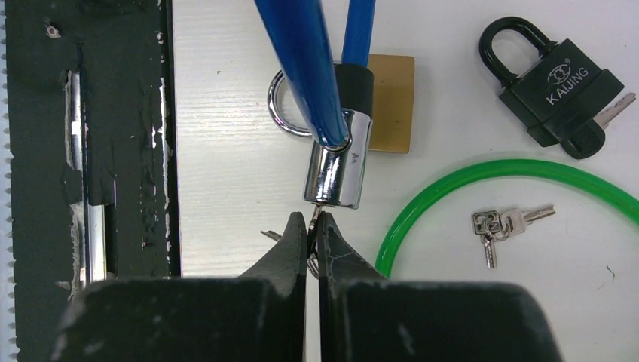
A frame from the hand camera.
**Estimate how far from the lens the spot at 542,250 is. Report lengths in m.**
0.229 meters

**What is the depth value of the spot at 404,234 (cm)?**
22.4 centimeters

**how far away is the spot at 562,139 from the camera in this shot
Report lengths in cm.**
20.8 centimeters

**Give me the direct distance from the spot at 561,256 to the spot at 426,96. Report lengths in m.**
0.148 meters

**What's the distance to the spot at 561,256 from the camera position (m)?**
0.229 meters

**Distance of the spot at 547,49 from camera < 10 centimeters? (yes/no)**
no

